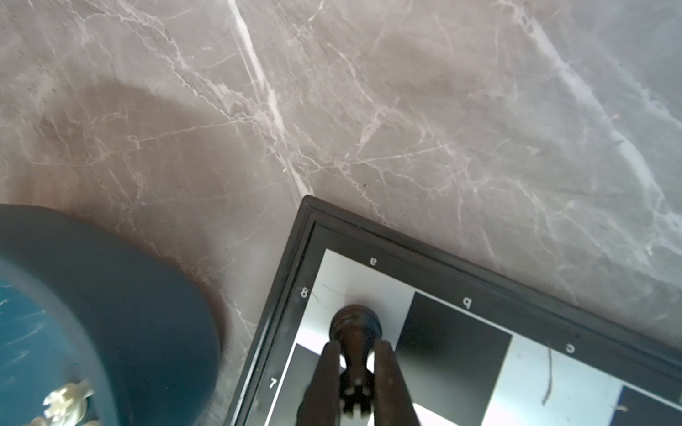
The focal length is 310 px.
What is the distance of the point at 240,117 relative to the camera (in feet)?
0.49

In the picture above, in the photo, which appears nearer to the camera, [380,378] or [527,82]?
[380,378]

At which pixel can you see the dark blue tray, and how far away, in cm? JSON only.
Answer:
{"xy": [141, 295], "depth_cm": 11.7}

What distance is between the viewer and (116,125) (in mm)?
163

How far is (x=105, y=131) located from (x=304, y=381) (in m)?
0.15

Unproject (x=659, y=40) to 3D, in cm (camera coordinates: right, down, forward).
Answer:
(12.6, -6.4, 10.9)

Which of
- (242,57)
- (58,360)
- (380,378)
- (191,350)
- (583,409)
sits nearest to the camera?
(380,378)

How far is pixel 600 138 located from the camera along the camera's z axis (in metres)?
0.12

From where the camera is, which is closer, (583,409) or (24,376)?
(583,409)

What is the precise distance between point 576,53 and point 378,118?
8.4 centimetres

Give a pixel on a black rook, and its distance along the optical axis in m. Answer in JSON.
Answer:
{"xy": [356, 324], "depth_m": 0.106}

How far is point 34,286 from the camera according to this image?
0.297 ft

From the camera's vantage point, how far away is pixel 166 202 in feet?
0.52

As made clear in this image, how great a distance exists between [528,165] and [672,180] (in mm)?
52

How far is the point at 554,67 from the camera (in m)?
0.12

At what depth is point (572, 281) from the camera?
0.12 m

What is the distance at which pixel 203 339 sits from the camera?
0.13 metres

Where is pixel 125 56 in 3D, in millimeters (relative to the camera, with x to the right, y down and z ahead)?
(-112, -77, 160)

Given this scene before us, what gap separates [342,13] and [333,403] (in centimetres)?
14.1

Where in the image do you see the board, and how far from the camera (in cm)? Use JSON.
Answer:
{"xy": [451, 343], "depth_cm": 11.2}
